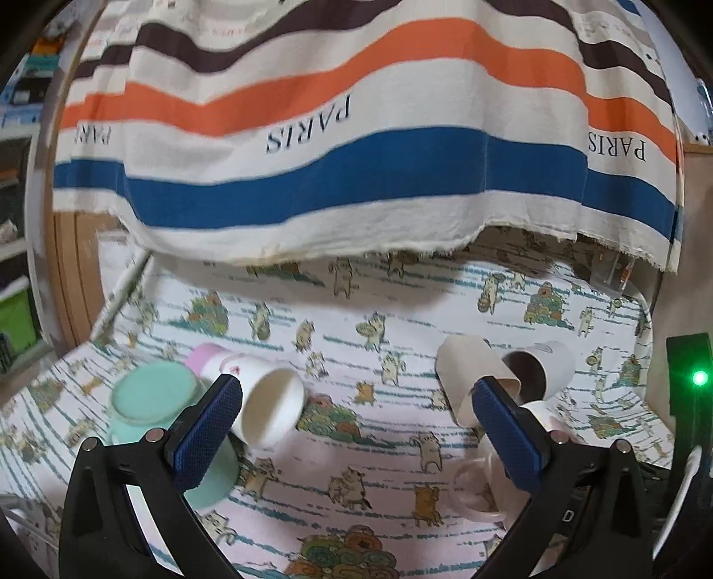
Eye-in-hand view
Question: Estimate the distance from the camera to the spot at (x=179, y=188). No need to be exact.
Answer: Around 27 centimetres

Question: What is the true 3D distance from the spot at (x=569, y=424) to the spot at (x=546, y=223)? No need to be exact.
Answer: Around 26 centimetres

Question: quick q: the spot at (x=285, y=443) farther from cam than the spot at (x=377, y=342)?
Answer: No

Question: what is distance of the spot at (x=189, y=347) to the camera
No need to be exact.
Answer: Around 35 centimetres

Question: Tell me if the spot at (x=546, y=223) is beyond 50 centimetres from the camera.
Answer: No

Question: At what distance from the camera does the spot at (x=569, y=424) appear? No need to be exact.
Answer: Around 25 centimetres

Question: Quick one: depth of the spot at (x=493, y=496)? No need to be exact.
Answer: Around 17 centimetres

